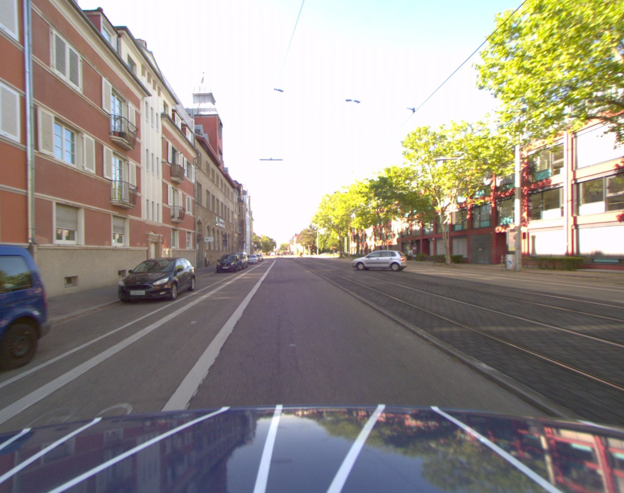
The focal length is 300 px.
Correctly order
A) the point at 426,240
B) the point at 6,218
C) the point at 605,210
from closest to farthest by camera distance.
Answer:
the point at 6,218 → the point at 605,210 → the point at 426,240

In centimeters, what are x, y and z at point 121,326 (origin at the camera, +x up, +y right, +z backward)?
(-193, -461, -675)

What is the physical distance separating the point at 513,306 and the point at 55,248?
47.7 feet

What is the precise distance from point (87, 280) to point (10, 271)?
29.8 ft

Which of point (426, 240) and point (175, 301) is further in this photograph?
point (426, 240)

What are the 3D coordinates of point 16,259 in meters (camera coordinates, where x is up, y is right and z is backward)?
(-0.20, -4.54, -4.13)

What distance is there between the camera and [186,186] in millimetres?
24957

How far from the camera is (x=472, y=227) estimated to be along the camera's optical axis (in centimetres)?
3467

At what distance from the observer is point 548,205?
3147 cm

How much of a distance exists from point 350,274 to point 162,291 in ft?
42.1

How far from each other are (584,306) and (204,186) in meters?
30.2

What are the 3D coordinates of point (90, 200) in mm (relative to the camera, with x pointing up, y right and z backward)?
(1965, -9518, -11987)

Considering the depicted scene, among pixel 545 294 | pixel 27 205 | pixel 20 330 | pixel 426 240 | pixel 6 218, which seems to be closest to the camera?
pixel 20 330

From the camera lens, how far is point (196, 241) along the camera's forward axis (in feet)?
91.6

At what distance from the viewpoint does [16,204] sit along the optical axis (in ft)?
27.5

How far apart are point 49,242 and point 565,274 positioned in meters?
26.7

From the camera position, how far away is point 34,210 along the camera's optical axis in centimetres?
908

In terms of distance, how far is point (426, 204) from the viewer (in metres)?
31.4

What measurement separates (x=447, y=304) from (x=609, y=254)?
1920cm

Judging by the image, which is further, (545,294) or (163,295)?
(545,294)

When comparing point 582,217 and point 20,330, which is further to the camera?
point 582,217

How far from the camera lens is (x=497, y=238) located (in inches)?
1219

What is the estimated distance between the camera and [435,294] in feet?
35.2
